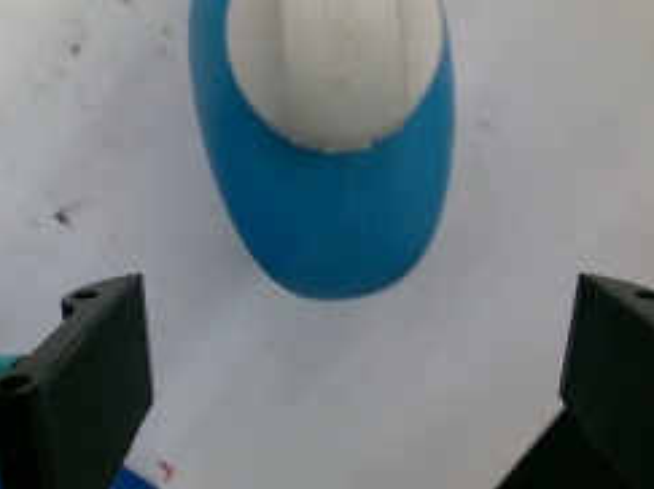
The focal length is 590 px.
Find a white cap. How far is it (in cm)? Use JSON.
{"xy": [332, 36], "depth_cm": 8.0}
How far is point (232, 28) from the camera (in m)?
0.086
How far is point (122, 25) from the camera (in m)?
0.261
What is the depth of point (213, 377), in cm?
29.2
